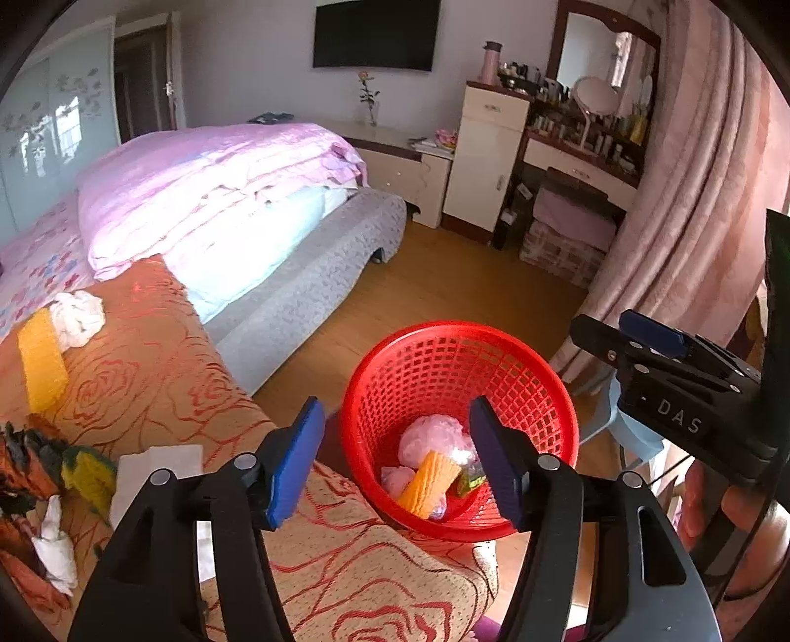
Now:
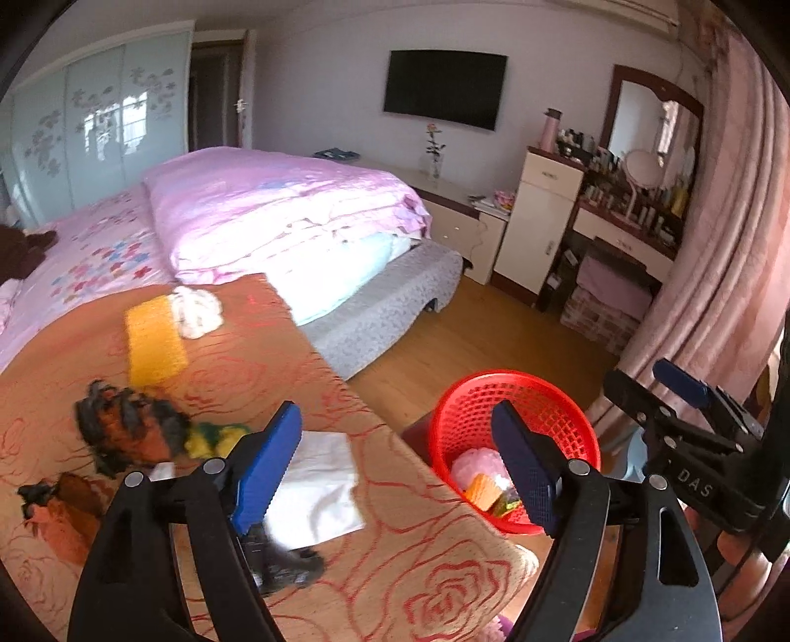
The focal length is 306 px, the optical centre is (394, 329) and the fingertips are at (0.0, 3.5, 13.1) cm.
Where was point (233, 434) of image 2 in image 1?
[81, 463]
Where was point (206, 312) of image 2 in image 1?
[84, 315]
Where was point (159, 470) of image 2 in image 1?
[50, 506]
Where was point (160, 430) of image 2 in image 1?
[40, 462]
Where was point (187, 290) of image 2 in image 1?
[66, 295]
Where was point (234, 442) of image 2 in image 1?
[82, 470]
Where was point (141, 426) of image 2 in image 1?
[27, 460]
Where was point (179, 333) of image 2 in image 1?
[60, 345]
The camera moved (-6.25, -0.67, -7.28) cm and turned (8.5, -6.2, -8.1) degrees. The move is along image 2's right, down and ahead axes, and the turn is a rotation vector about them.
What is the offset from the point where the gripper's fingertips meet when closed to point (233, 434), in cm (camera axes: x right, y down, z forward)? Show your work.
Match in image 1: (81, 463)
Lens distortion: too large to triangulate
Depth by eye: about 16.2 cm
Right of the camera: about -10.0 cm
Down from the camera: about 6.6 cm
Offset = (right, down, depth) - fingertips = (-10.0, 6.6, 16.2) - (0.0, 3.5, 13.1) = (-10.0, 3.1, 3.1) cm
Between the fingers? no
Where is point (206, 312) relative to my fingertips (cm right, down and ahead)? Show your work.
Match in image 1: (84, 315)
Lens distortion: too large to triangulate
Depth by eye: about 26.9 cm
Right of the camera: about -19.3 cm
Down from the camera: about -1.7 cm
Offset = (right, down, depth) - fingertips = (-19.3, -1.7, 26.9) - (0.0, 3.5, 13.1) = (-19.3, -5.2, 13.8) cm
Between the fingers? no
